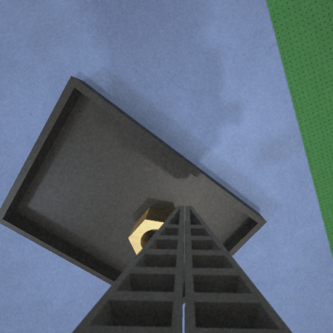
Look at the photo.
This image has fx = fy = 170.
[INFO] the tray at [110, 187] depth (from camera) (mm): 149
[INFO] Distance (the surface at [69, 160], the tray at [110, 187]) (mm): 39
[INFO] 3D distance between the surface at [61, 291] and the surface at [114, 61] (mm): 230
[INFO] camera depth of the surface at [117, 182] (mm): 147
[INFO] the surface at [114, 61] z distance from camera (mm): 126
